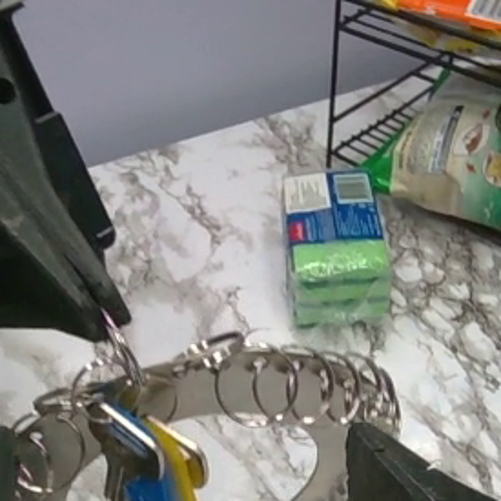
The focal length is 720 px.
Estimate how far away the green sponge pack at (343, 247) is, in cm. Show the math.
Real size ≈ 7.4 cm
Edges: (288, 251), (386, 244)
Size in the image = sqrt((386 - 288)^2 + (251 - 244)^2) = 98 px
Distance = focal length * real size / size in the image = 720 * 7.4 / 98 = 54.4 cm
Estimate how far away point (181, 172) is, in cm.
74.6
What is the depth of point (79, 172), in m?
0.249
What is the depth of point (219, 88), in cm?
79.4
